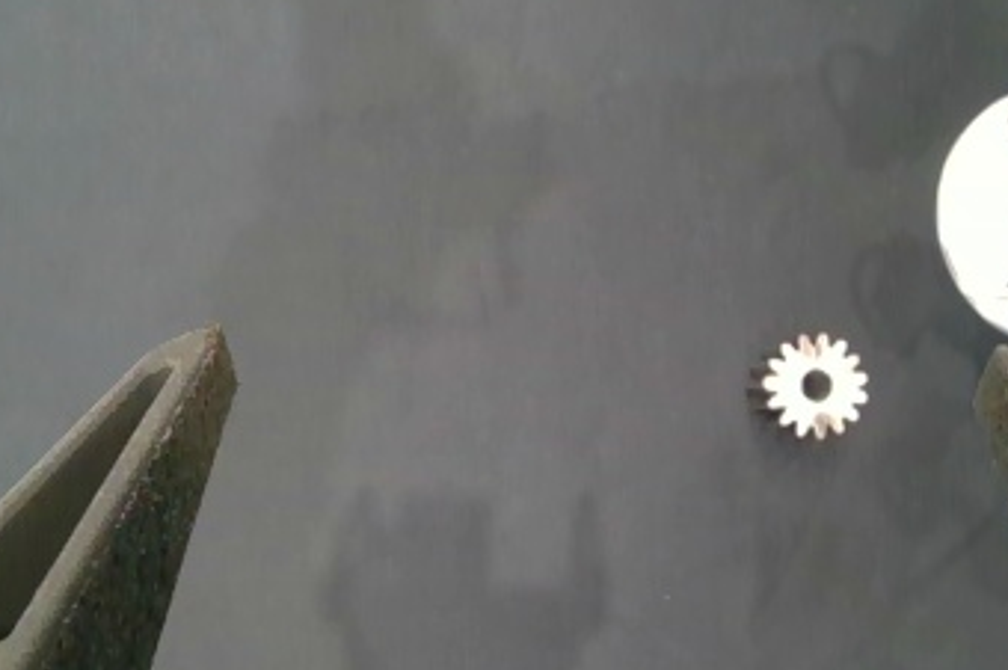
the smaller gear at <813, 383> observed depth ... 47cm
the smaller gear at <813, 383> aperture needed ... 5cm
